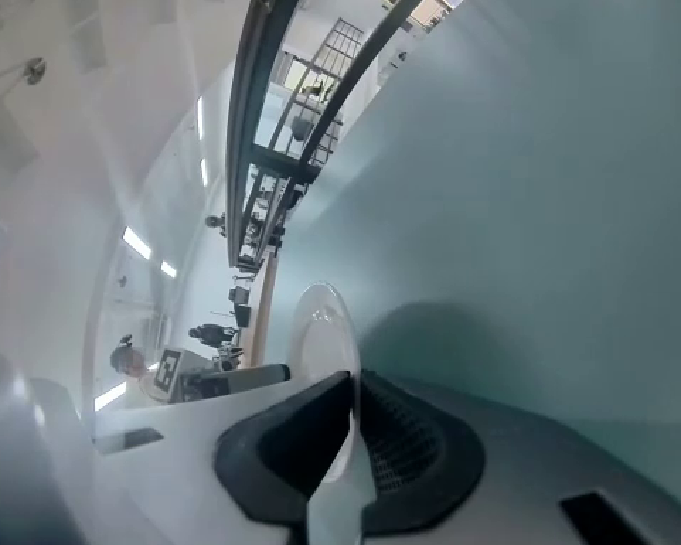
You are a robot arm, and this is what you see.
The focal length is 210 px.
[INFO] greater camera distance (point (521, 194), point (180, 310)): point (180, 310)
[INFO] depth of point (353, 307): 0.203 m
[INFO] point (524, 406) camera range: 0.061 m
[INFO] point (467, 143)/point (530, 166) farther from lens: point (467, 143)
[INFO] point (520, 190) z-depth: 0.081 m
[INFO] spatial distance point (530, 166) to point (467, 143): 0.051 m
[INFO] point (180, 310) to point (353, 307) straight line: 7.474 m
